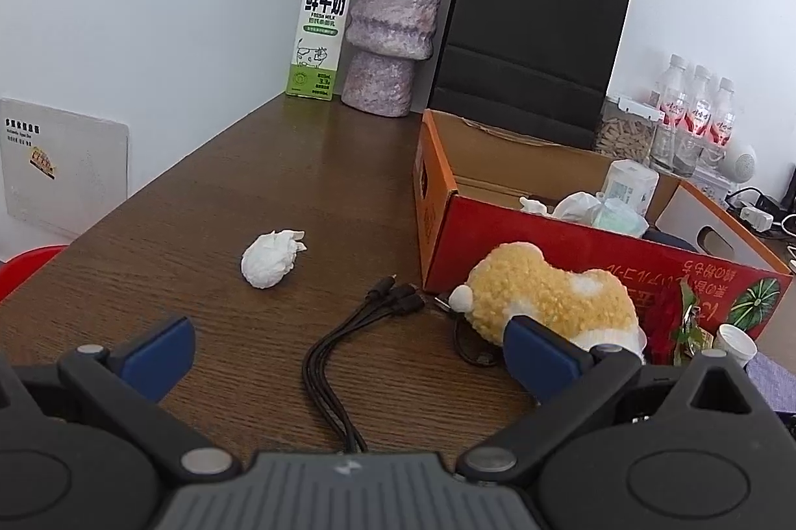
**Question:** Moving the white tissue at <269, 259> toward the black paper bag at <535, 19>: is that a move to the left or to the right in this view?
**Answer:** right

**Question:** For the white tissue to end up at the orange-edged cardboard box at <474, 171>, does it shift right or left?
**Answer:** right

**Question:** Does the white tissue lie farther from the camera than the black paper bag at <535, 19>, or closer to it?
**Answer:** closer

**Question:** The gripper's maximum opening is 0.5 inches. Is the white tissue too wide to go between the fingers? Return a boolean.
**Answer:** true

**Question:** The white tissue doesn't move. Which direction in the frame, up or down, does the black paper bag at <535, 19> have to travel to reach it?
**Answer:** down

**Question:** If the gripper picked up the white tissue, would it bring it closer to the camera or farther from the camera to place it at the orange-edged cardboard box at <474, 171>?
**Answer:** farther

